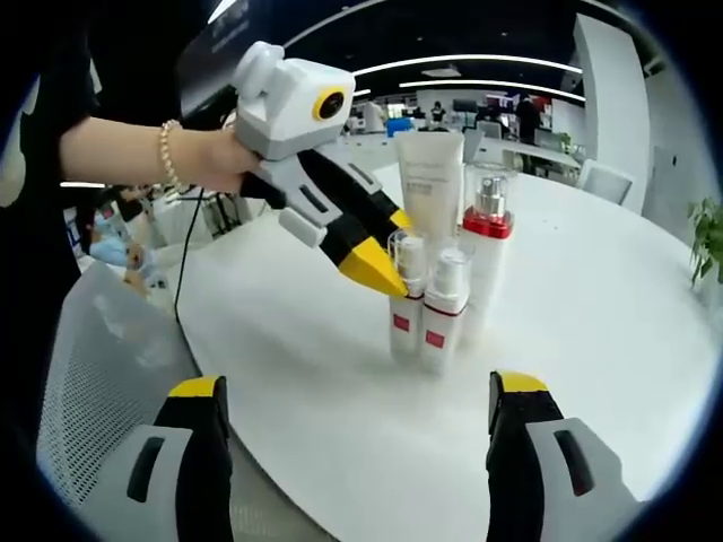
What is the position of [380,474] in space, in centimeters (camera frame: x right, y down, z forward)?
(1.6, 14.9, 12.9)

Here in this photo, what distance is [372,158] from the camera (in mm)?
2724

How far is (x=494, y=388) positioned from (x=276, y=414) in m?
0.181

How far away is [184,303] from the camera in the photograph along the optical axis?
1.142 ft

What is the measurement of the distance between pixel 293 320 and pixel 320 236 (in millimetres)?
169

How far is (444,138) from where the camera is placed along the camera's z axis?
0.492ft

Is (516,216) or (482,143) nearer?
(516,216)

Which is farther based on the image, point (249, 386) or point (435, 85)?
point (435, 85)

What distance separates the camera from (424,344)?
7.11 inches

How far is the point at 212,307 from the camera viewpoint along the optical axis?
32.6 centimetres

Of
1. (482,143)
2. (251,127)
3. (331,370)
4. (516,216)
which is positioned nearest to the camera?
(251,127)

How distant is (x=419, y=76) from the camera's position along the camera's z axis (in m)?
3.656

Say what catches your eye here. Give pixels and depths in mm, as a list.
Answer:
- gripped bottle (403, 330): 191 mm

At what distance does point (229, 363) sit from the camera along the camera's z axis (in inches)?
9.22

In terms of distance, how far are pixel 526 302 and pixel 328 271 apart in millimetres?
285

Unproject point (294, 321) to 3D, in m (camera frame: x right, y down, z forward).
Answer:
(-0.077, 0.059, 0.281)

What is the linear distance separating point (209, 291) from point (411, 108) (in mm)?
5427

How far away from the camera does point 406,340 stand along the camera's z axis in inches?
7.75
